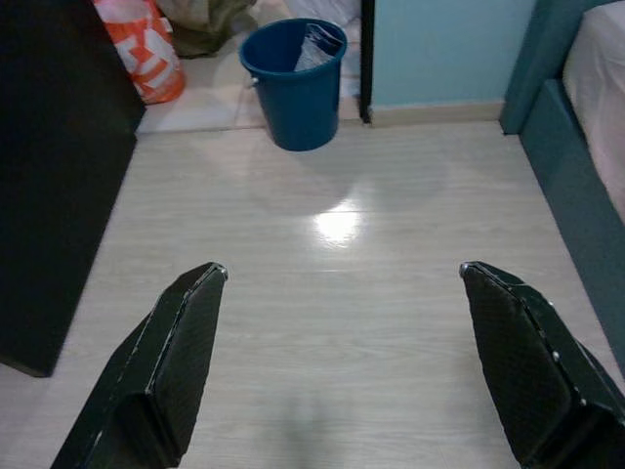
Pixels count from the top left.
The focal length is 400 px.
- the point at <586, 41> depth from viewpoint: 91.2 cm
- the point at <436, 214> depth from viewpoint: 104.8 cm
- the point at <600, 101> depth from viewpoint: 85.4 cm
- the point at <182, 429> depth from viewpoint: 7.9 cm
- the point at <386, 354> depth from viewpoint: 86.1 cm
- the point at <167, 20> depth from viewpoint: 144.5 cm
